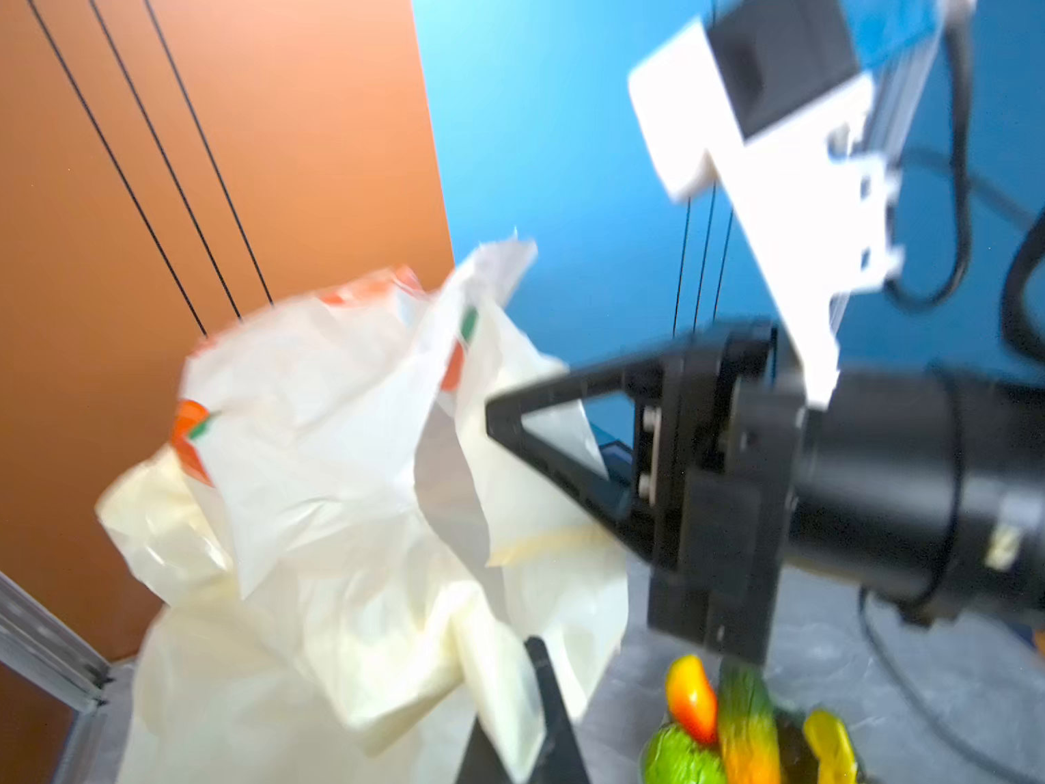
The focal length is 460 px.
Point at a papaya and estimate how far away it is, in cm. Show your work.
Pixel: (745, 710)
Opposite edges: (718, 739), (777, 733)
Size in pixels = sqrt((777 - 718)^2 + (739 - 733)^2) = 59 px
Physical size ≈ 5.7 cm
Distance = focal length * physical size / size in pixels = 460 * 5.7 / 59 = 44.4 cm
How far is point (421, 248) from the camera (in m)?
0.523
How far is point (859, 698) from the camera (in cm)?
54.7
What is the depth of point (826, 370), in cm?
11.5
